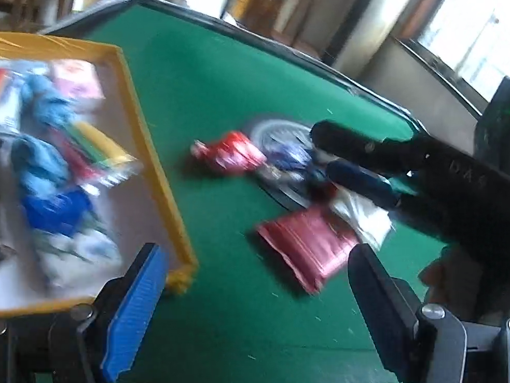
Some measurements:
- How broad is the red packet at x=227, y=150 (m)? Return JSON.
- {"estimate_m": 0.043}
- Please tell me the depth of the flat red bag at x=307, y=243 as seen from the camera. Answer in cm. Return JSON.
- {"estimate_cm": 28.4}
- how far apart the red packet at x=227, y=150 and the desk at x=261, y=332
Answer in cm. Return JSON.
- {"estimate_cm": 18.2}
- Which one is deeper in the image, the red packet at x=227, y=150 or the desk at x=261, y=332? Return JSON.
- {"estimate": "red packet"}
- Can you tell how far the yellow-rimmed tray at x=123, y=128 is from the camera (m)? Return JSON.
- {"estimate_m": 0.286}
